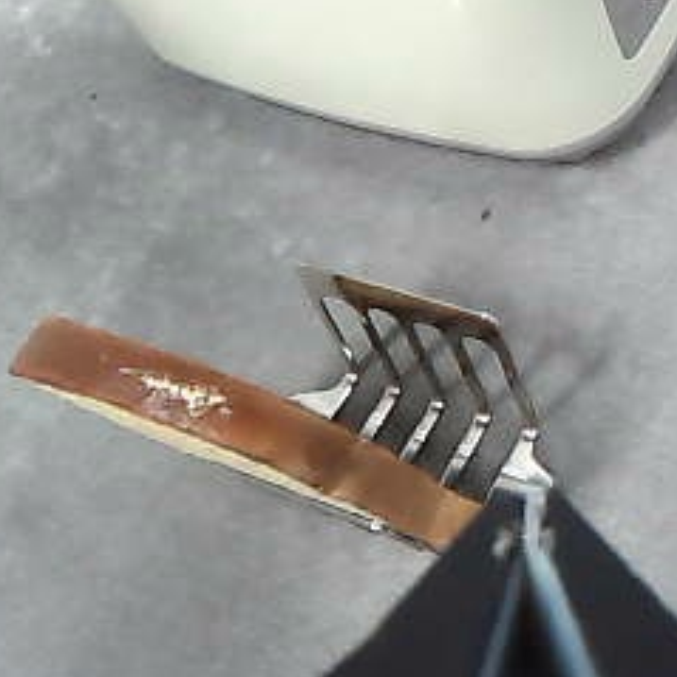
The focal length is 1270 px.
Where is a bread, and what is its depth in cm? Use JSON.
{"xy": [174, 397], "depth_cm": 30.7}
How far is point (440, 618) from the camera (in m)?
0.10
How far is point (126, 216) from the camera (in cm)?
53.9
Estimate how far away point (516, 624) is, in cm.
11.0
